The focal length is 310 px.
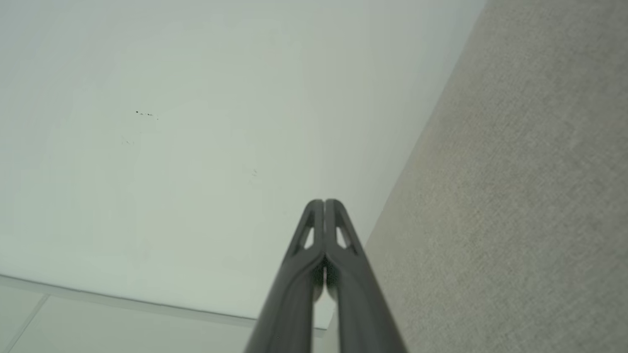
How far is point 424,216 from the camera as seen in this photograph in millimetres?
327

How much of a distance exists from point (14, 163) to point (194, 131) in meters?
0.480

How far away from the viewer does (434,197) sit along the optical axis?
31.2 centimetres

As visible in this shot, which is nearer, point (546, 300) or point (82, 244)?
point (546, 300)

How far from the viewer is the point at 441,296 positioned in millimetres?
258

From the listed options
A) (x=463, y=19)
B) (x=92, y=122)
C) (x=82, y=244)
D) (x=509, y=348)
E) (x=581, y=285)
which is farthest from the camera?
(x=82, y=244)

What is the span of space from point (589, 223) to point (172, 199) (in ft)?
2.634

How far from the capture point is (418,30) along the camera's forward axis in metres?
0.540

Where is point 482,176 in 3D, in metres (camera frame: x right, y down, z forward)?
(0.136, 0.000, 0.243)

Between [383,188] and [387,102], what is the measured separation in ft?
0.683

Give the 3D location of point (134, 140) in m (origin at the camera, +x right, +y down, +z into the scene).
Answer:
(-0.400, -0.082, 0.692)

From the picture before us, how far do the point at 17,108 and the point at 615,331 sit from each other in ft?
3.189

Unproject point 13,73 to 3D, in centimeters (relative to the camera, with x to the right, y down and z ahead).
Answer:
(-61.5, -21.1, 62.2)

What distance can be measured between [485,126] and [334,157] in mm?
442

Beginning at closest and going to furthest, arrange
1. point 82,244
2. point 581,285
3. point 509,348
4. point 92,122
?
point 581,285, point 509,348, point 92,122, point 82,244

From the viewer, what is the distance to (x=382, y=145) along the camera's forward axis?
66.5 centimetres

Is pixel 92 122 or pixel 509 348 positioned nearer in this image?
pixel 509 348

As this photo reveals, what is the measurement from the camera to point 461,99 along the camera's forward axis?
313 mm

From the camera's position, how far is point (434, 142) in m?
0.351

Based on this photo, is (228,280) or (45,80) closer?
(45,80)

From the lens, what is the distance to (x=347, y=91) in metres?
0.608

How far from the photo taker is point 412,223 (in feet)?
1.147

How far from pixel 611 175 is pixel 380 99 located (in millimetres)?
489
